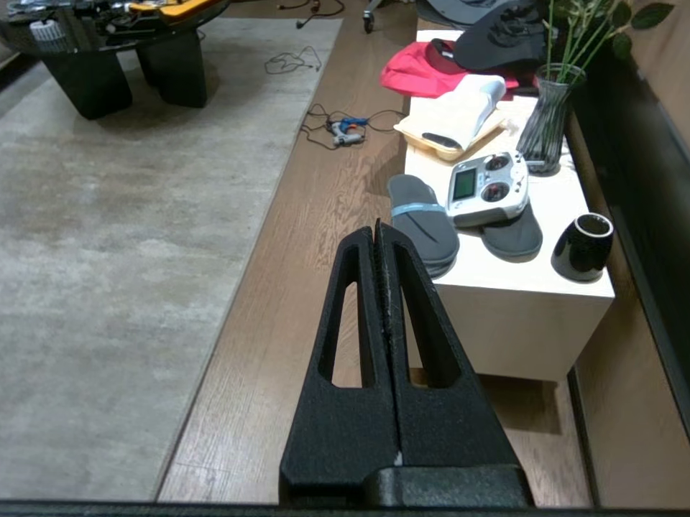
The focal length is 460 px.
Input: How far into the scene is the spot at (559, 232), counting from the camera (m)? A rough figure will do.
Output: 0.9
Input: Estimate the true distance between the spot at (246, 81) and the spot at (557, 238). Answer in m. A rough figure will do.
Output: 1.8
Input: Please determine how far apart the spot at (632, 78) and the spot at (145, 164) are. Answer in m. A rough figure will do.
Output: 1.6
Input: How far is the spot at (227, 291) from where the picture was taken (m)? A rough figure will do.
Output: 1.4
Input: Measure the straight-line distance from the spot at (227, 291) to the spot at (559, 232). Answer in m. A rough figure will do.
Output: 0.9
